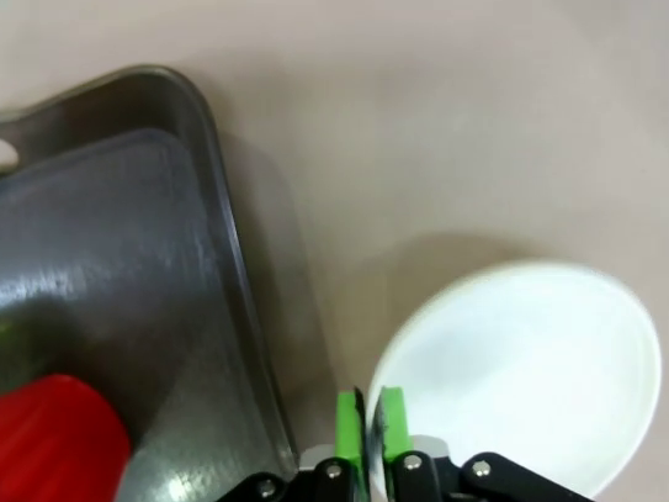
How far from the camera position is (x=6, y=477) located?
106mm

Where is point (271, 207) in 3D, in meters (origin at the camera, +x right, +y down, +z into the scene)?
(-0.024, -0.016, 0.169)

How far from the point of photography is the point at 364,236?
0.558 ft

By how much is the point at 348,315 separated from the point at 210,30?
0.413 ft

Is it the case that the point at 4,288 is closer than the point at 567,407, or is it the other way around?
the point at 567,407

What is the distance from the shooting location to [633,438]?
0.124m

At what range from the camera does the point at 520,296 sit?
0.430 ft

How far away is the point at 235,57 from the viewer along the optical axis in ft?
0.517

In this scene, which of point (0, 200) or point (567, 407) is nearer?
point (567, 407)

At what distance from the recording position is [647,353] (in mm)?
121

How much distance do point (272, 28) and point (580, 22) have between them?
0.126m

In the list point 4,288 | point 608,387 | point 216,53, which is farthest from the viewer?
point 4,288

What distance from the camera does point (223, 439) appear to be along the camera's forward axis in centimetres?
19.0

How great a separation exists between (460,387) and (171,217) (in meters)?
0.126

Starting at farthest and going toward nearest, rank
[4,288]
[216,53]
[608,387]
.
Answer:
[4,288] > [216,53] > [608,387]

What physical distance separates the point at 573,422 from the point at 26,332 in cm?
24.6

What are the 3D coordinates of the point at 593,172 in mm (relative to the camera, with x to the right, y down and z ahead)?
(107, -32, 161)

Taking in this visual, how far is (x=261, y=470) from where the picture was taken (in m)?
0.196

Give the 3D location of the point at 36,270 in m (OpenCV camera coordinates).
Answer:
(-0.139, 0.010, 0.177)

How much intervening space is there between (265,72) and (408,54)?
0.054 metres

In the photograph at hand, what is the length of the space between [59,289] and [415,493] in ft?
0.574

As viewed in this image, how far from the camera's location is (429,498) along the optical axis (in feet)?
0.258
